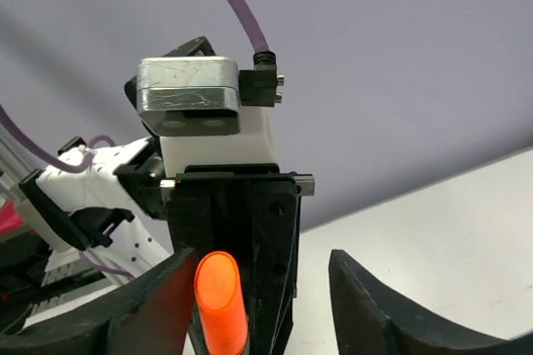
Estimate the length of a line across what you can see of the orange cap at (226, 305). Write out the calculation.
True size ≈ 1.6 cm
Edges: (199, 310), (243, 303)
Apparent size = √((243 - 199)² + (310 - 303)²) = 45 px
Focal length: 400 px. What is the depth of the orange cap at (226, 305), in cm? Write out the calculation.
Distance = focal length · true size / apparent size = 400 · 1.6 / 45 = 14.2 cm
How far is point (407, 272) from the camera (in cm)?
72.3
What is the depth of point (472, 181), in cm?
83.3
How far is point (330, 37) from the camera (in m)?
0.686
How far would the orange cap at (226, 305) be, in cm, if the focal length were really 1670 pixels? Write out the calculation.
Distance = focal length · true size / apparent size = 1670 · 1.6 / 45 = 59.4 cm
